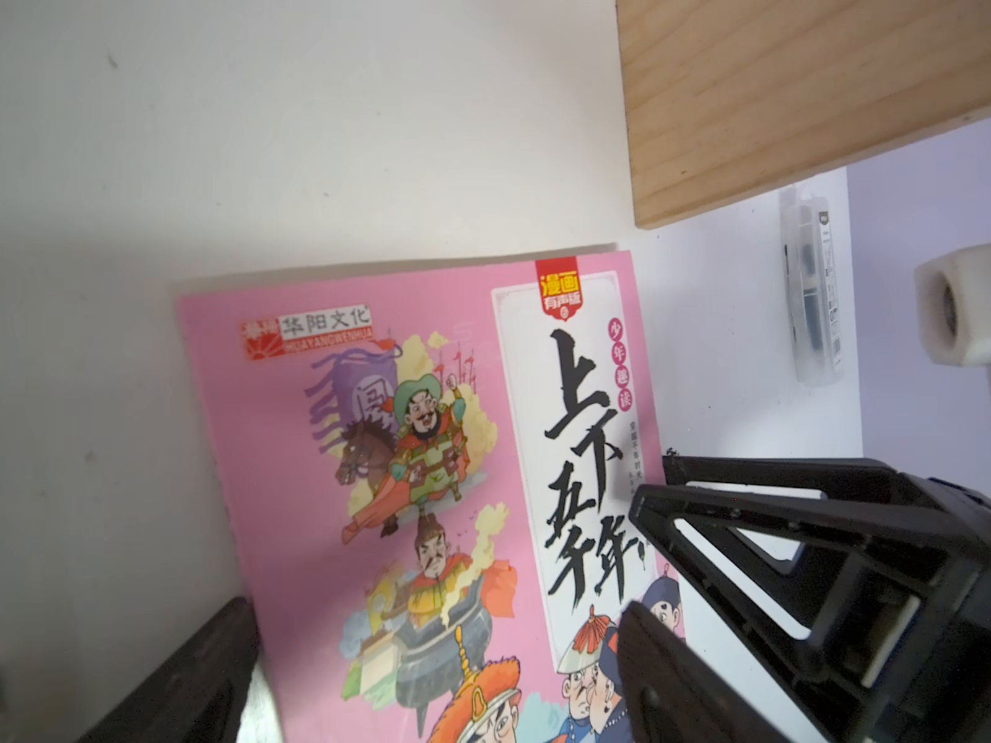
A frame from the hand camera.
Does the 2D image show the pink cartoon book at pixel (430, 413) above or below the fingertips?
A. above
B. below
A. above
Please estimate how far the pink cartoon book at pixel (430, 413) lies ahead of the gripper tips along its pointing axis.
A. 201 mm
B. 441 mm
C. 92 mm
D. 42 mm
D. 42 mm
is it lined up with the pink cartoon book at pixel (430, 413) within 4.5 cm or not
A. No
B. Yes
B. Yes
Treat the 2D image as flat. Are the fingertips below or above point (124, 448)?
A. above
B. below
B. below
